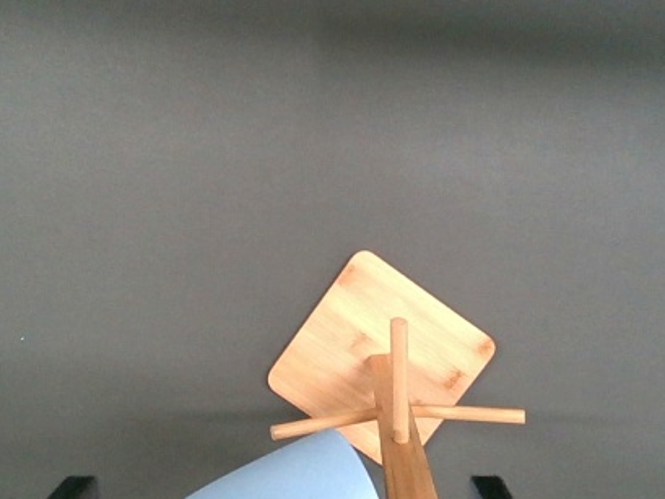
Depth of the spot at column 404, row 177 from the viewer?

about 59.6 centimeters

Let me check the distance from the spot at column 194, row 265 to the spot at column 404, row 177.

about 21.7 centimeters

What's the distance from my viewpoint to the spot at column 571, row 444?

about 61.1 centimeters

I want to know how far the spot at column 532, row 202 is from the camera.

about 59.6 centimeters

